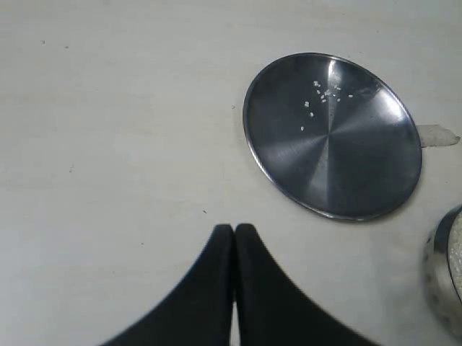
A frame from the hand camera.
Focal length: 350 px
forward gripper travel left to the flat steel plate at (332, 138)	267mm
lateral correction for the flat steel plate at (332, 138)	Right
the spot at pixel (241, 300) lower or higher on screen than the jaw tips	Lower
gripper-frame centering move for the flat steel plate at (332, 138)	Right by 109mm; down by 44mm
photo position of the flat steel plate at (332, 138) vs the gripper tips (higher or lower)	Higher
